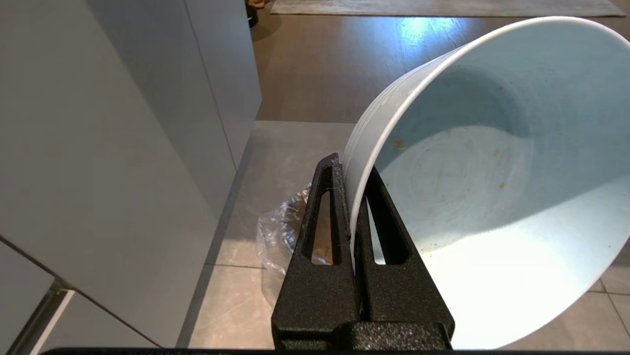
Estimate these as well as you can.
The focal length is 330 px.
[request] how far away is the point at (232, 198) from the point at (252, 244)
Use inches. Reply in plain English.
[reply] The vector from the point at (252, 244) to the point at (232, 198) has a length of 6.6 inches.
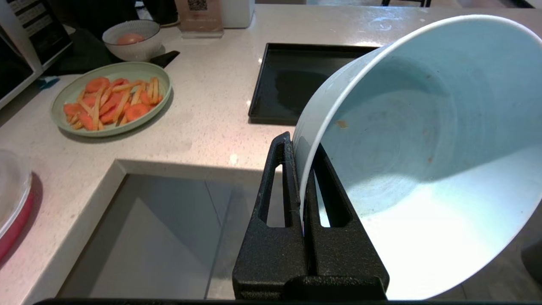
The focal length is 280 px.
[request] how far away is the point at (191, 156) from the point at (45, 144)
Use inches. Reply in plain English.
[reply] The vector from the point at (45, 144) to the point at (191, 156) has a length of 9.4 inches.
